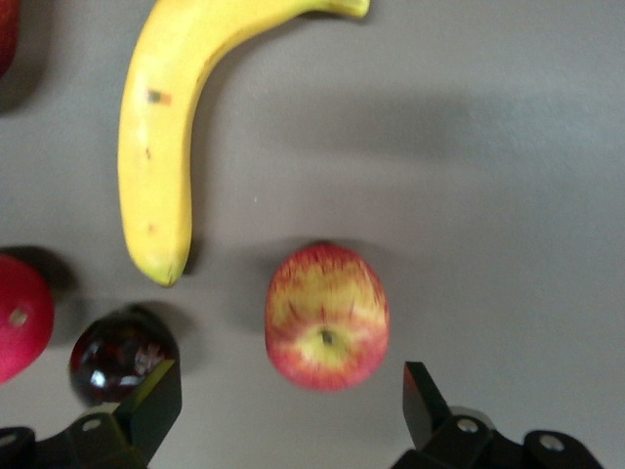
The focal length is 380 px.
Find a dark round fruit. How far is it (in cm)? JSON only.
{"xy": [122, 357], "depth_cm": 20.7}
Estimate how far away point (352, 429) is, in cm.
28.5
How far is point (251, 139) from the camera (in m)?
0.216
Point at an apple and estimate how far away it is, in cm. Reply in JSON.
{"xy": [327, 315], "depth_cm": 18.1}
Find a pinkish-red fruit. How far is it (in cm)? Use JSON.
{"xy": [20, 317], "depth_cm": 20.1}
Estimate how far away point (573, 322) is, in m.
0.257
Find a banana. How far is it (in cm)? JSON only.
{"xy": [171, 128], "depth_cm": 17.7}
